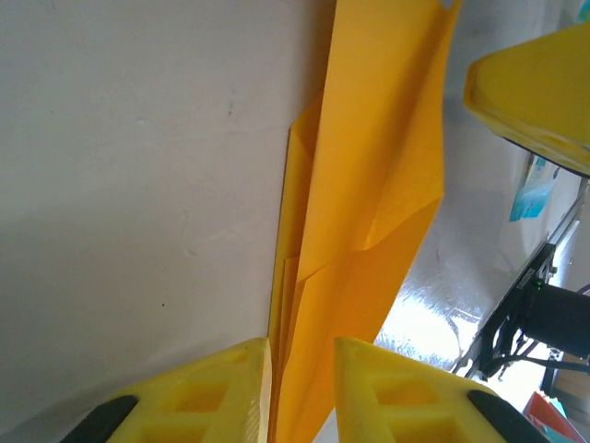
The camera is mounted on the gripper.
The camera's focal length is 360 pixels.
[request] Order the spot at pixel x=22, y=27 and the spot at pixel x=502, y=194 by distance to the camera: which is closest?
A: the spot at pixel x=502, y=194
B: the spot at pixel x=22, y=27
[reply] B
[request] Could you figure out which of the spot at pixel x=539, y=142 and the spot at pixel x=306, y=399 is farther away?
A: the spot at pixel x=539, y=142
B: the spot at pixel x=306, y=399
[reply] B
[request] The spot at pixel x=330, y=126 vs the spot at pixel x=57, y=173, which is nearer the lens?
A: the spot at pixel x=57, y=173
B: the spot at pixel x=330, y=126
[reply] A
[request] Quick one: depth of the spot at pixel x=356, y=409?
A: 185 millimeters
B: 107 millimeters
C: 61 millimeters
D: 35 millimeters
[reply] C
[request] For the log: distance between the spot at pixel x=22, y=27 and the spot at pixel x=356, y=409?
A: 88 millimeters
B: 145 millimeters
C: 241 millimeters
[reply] A
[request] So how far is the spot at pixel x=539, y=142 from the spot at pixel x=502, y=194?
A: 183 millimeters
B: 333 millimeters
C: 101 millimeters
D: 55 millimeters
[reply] A
